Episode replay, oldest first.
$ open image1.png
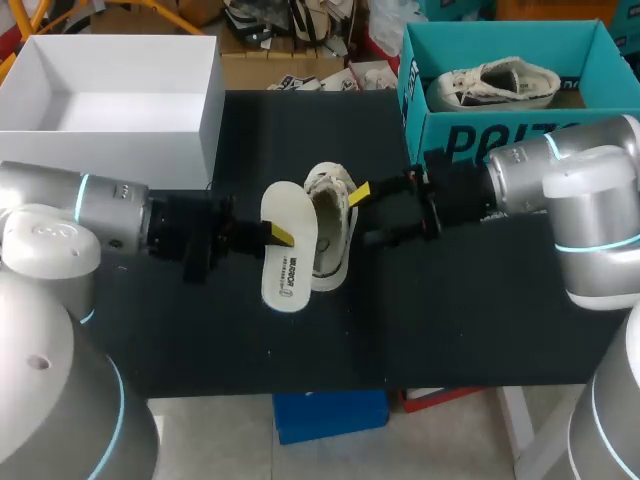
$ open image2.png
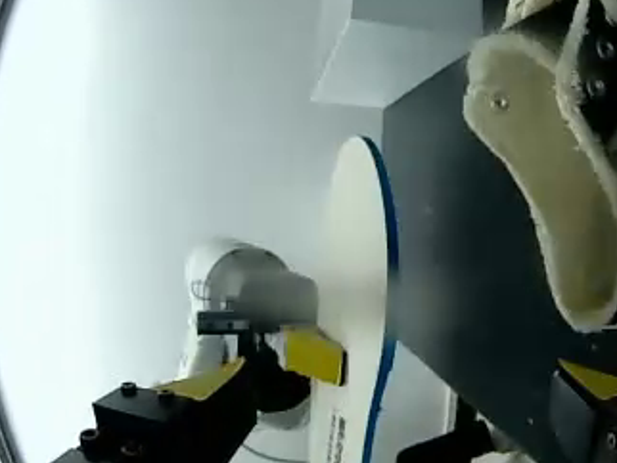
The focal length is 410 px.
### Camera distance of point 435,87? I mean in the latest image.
48cm.

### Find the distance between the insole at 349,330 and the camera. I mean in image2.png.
20cm.

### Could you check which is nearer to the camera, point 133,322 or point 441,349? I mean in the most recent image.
Point 441,349.

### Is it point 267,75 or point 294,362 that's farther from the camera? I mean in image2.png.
Point 267,75.

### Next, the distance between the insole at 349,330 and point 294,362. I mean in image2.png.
4cm.

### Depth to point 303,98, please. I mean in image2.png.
155cm.

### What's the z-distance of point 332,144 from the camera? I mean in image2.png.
159cm.

